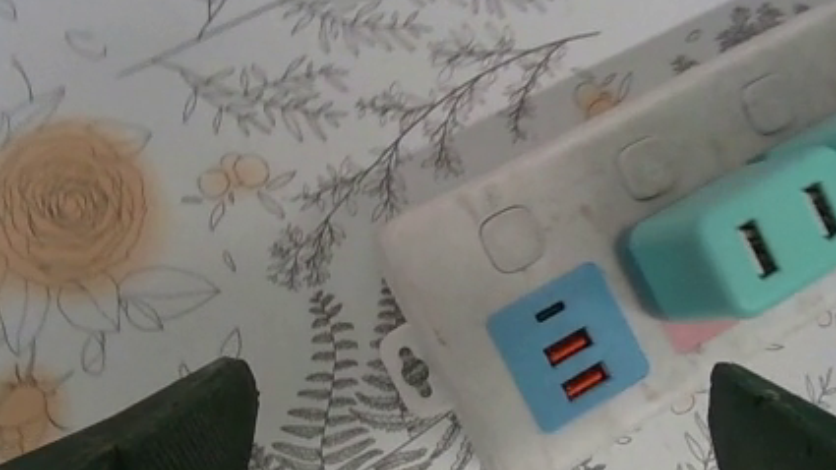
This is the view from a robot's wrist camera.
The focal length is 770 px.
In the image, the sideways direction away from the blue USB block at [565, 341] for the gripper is left.
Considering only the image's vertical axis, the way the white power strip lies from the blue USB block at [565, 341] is up.
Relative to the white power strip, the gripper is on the left.
